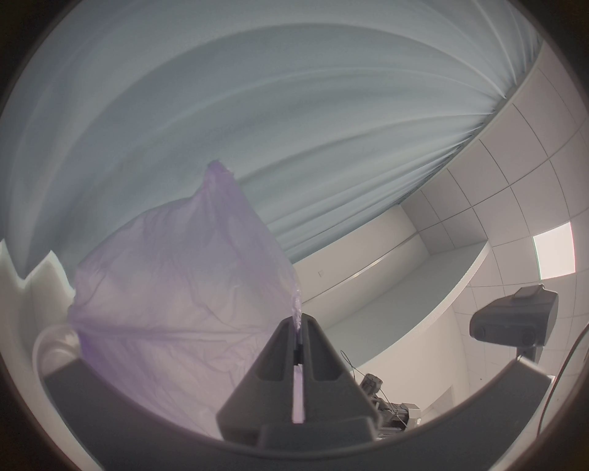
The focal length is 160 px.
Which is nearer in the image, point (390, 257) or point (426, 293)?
point (426, 293)

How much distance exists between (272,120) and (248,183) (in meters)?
0.214

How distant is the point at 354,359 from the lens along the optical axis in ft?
3.603

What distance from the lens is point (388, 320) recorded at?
136.6 cm

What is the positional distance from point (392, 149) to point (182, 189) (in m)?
0.736

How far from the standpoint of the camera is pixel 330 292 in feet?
7.068

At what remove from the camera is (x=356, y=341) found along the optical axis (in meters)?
1.377

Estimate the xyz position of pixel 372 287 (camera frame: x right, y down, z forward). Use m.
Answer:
(1.150, 0.758, 2.120)

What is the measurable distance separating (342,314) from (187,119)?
97.45 inches

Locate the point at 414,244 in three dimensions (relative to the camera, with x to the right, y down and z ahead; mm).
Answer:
(1921, 140, 2163)

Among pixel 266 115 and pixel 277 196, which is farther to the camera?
pixel 277 196

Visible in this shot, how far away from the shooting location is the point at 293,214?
70.0cm

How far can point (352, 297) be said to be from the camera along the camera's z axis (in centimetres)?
212.2

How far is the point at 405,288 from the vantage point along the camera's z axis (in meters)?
1.750

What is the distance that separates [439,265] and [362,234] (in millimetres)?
1159

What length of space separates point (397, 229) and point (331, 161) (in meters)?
2.313

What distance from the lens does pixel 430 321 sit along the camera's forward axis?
1.008m

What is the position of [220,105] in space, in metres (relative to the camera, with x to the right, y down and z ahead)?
(-0.127, -0.226, 0.210)

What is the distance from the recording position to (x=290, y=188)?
0.473 m

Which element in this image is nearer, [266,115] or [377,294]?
[266,115]

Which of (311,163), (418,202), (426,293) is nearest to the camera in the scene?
(311,163)

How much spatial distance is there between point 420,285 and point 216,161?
2230mm

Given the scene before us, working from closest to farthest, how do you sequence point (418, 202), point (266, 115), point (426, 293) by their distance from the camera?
point (266, 115) < point (426, 293) < point (418, 202)
